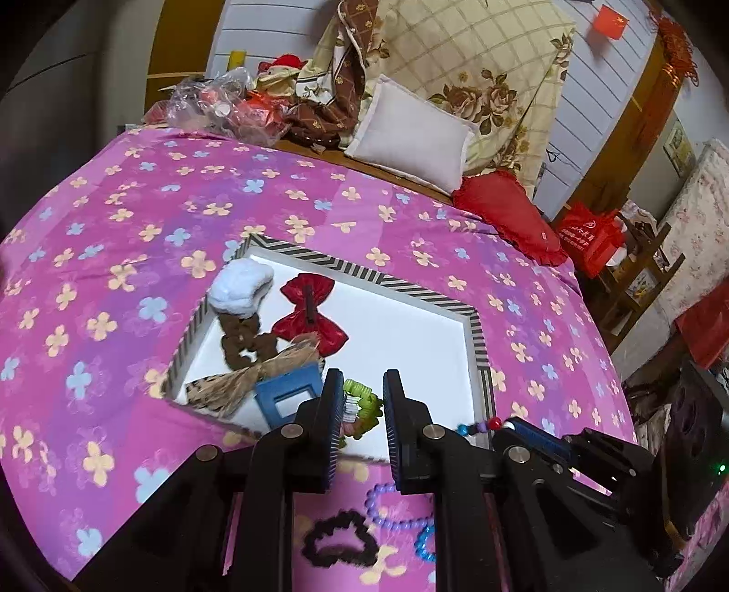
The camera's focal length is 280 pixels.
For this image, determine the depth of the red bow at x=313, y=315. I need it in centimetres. 29.9 centimetres
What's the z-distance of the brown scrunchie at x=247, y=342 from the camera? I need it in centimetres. 25.1 centimetres
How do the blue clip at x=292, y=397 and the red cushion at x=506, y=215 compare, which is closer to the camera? the blue clip
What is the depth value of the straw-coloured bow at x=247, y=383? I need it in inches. 8.4 inches
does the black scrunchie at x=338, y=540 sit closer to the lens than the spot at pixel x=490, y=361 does yes
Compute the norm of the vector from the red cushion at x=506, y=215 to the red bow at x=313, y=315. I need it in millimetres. 709 millimetres
